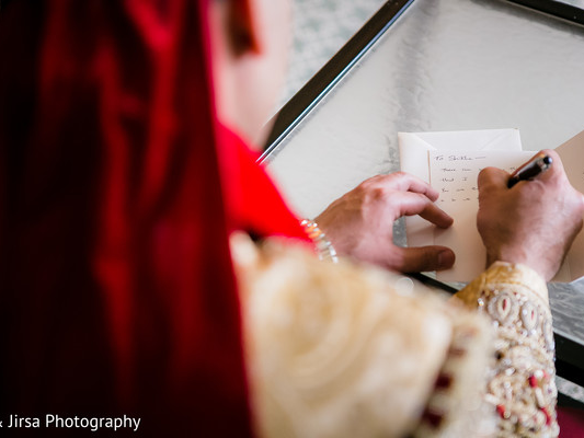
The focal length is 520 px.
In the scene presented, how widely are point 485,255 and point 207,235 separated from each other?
415 millimetres

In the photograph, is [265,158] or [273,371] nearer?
[273,371]

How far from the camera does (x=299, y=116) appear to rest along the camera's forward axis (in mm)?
795

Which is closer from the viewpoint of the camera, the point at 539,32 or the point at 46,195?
the point at 46,195

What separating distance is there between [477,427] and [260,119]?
0.79ft

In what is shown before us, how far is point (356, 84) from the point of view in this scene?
0.85 m

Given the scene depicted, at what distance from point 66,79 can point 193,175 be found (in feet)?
0.27

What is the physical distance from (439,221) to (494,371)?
235mm

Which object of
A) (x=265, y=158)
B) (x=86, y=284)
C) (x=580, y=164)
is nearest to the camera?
(x=86, y=284)

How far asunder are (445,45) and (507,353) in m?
0.61

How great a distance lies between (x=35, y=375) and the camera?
0.26 meters

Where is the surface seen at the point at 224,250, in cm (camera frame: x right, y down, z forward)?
(-4, 2, 27)

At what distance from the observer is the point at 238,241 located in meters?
0.30

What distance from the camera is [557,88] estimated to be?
80 cm

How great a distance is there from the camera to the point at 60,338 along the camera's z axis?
26 centimetres

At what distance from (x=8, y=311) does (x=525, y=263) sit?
0.44 m

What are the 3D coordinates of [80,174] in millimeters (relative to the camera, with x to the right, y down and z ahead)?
(-111, -23, 272)

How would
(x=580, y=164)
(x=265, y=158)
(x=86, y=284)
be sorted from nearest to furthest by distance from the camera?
1. (x=86, y=284)
2. (x=580, y=164)
3. (x=265, y=158)

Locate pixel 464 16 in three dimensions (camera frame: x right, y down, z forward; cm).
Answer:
(30, -36, 93)

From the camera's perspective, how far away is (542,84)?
80 centimetres

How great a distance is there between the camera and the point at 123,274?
0.87 ft

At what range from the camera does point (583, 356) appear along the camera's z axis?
1.74 feet

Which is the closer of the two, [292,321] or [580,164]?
[292,321]
